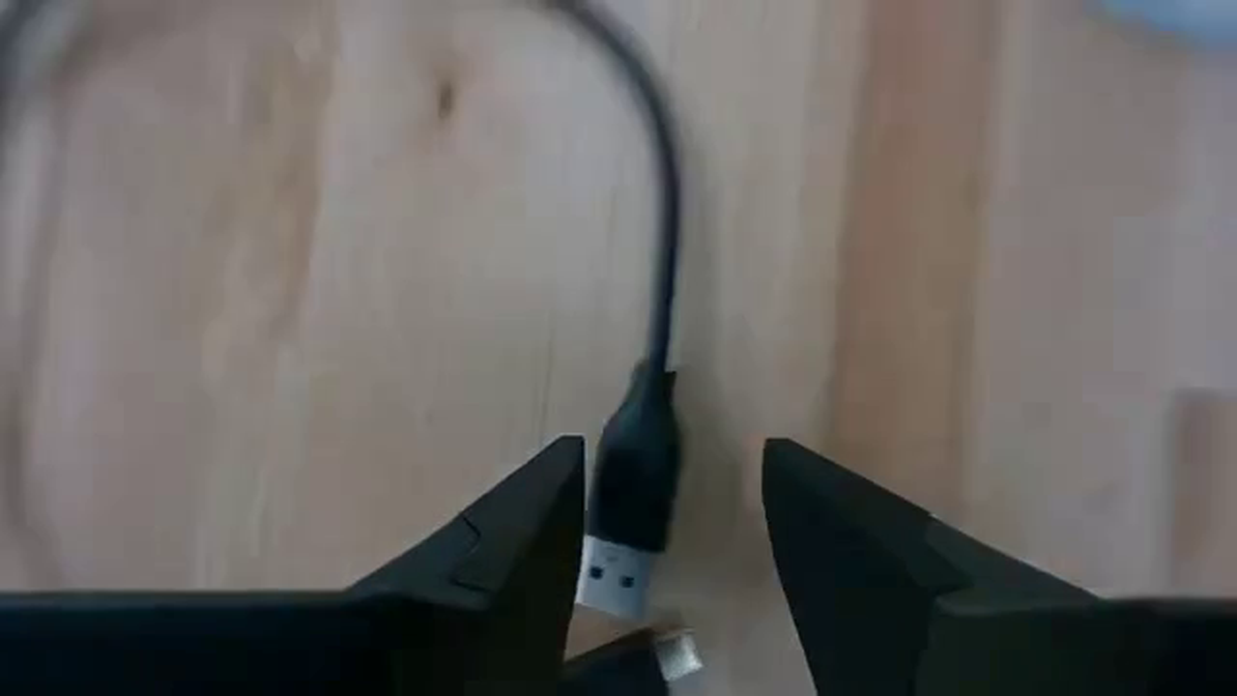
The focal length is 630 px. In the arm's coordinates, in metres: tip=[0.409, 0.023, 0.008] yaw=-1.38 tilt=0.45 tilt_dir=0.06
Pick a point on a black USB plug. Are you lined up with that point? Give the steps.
Black USB plug: pixel (632, 507)
Going straight down, the gripper lands at: (672, 458)
Error right in the picture ≈ -0.008 m
Error up in the picture ≈ -0.009 m
Picture right, in the arm's axes = (cos(yaw), sin(yaw)) = (cos(-1.38), sin(-1.38)) = (0.190, -0.982)
Picture up, in the arm's axes = (-sin(yaw), cos(yaw)) = (0.982, 0.190)
Move = error right * picture right + error up * picture up = -0.008 * (0.190, -0.982) + (-0.009) * (0.982, 0.190) = (-0.010, 0.006) m
New position = tip + move = (0.409, 0.023) + (-0.010, 0.006) = (0.399, 0.029) m
Length of the move = sqrt((-0.010)^2 + 0.006^2) = 0.012 m
Lined up (within 0.02 m)? 0.012 < 0.02, so yes
